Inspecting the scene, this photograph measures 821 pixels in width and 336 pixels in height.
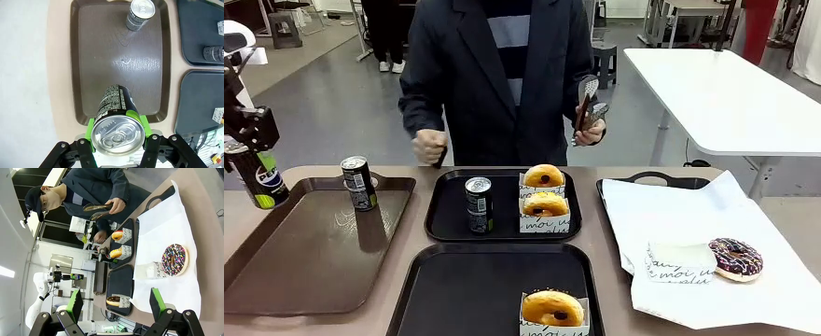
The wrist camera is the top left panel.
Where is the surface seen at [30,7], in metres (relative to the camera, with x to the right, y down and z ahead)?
(-0.329, -0.315, 0.364)

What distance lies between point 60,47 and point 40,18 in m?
0.184

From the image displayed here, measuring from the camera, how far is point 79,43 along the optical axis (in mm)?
348

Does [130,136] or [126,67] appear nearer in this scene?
[130,136]

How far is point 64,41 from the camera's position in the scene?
0.347 meters

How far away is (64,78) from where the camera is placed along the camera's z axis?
0.372m

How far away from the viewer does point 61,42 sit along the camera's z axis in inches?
13.72

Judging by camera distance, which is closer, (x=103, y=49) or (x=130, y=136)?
(x=130, y=136)

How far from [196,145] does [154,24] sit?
0.738 m

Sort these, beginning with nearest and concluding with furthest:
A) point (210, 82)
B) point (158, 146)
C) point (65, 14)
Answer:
point (158, 146) → point (65, 14) → point (210, 82)

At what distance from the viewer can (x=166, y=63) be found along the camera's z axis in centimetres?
35.1

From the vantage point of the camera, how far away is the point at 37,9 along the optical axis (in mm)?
366

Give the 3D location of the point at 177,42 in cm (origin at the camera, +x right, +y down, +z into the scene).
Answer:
(20.8, -13.6, 35.2)

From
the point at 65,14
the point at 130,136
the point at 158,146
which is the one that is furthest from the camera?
the point at 65,14

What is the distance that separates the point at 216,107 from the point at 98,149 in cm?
54.0

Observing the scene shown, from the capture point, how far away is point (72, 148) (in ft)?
0.322

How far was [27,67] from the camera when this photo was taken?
1.474 feet

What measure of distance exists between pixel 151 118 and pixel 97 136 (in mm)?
319

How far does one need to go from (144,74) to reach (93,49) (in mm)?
168

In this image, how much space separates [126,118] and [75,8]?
34.8 cm

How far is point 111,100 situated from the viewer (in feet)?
0.492

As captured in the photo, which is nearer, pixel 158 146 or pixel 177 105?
pixel 158 146

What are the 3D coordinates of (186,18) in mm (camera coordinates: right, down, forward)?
(249, -223, 331)
